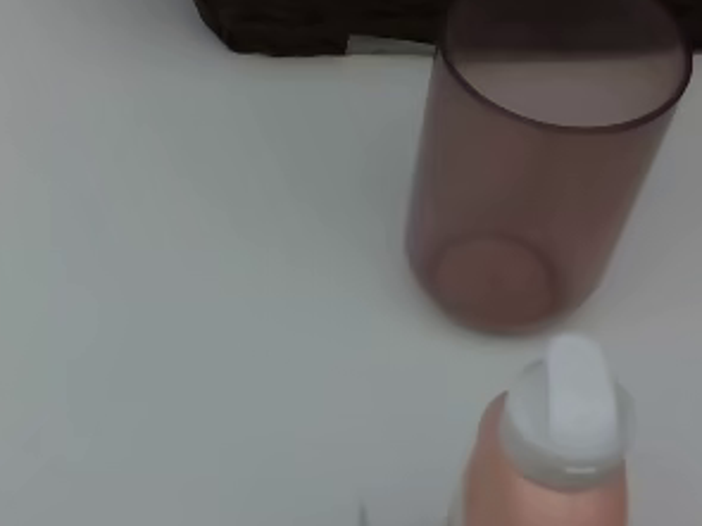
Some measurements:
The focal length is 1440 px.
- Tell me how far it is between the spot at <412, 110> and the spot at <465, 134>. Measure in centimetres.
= 13.0
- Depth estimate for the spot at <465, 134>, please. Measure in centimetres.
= 40.3
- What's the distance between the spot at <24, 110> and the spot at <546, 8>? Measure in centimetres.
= 19.3
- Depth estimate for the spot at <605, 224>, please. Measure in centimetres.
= 43.0
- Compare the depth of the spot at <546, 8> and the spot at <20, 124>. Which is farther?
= spot at <20, 124>
